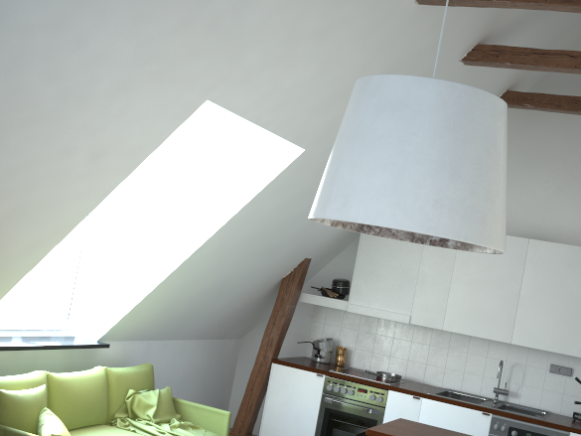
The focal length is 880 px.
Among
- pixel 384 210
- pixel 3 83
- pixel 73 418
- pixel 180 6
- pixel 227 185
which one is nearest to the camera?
pixel 384 210

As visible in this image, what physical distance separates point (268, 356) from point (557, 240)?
2.81 meters

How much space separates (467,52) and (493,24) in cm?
27

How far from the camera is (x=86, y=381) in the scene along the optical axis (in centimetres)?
598

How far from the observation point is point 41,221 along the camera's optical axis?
15.8 feet

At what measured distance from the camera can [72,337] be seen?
661cm

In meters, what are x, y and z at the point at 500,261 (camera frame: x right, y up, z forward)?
(1.80, -0.38, 7.52)

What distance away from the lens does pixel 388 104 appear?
2881 millimetres

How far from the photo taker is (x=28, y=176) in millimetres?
4397

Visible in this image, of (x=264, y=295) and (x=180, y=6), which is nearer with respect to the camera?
(x=180, y=6)

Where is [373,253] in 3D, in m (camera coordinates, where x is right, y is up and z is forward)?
(0.76, -0.32, 7.97)

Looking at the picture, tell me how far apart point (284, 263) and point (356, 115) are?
16.1 ft

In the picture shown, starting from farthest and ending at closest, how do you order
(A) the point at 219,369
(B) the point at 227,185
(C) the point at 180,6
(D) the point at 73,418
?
(A) the point at 219,369
(B) the point at 227,185
(D) the point at 73,418
(C) the point at 180,6

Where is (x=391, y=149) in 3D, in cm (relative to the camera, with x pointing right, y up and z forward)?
(33, 22, 283)

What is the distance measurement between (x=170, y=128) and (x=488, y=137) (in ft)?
7.77

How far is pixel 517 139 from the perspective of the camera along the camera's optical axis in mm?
8048

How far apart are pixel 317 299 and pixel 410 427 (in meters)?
2.80

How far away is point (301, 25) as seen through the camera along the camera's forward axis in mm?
4817

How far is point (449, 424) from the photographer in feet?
23.7

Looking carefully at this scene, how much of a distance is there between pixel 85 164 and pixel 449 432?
9.16 feet

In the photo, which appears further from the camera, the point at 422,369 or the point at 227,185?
the point at 422,369

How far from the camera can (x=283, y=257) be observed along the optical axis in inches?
302

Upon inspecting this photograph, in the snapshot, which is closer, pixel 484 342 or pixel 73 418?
pixel 73 418
